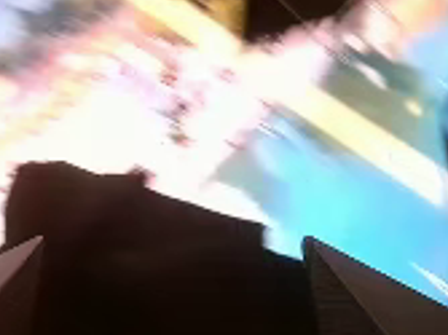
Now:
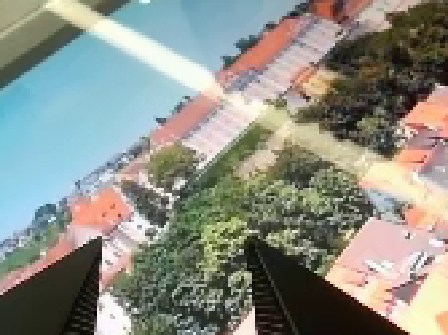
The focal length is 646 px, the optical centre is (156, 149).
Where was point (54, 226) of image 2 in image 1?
out of view
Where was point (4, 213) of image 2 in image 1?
out of view
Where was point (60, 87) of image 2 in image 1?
out of view
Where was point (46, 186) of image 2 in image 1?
out of view
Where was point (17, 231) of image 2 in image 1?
out of view
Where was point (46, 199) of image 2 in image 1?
out of view
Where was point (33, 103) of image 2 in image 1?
out of view
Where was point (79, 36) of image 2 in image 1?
out of view
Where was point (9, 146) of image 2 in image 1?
out of view
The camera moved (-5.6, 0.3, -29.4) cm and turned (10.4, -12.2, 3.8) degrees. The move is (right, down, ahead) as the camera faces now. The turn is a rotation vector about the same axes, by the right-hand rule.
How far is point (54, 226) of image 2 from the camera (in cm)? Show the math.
Same point in image 1: out of view, so can't triangulate
Estimated depth ≈ 73.9 cm
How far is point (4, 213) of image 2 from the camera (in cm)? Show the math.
Same point in image 1: out of view, so can't triangulate
Estimated depth ≈ 76.8 cm
